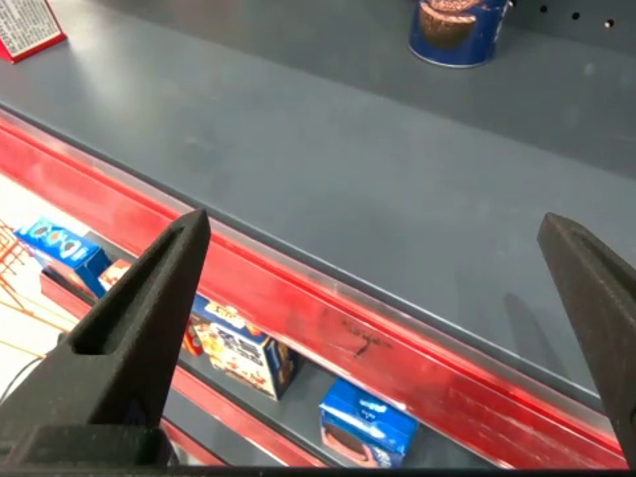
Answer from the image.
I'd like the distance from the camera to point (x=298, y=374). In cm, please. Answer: 51.2
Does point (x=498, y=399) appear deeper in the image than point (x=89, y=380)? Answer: Yes.
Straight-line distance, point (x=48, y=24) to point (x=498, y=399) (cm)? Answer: 33.4
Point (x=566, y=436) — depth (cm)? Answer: 14.6
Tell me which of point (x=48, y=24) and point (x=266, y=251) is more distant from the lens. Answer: point (x=48, y=24)
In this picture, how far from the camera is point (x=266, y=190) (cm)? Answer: 20.7
